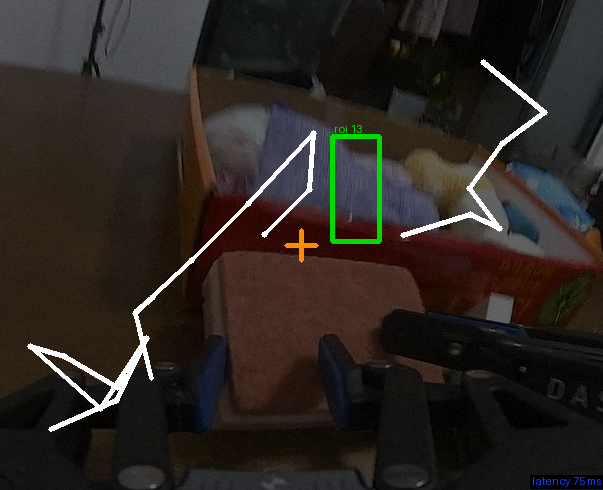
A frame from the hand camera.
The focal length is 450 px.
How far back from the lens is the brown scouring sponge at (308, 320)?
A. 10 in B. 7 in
B
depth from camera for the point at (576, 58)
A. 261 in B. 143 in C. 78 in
C
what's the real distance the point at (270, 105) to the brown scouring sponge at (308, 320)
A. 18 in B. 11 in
B
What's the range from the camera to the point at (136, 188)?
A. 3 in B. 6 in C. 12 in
C
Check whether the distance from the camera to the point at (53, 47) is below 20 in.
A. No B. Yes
A
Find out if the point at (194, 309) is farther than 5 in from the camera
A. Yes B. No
A
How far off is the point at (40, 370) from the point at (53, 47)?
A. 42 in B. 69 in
B
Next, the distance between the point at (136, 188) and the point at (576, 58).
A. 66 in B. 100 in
B
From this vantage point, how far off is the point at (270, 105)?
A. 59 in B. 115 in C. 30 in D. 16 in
D
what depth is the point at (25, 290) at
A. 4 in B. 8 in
B
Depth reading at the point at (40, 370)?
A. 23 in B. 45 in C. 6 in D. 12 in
C
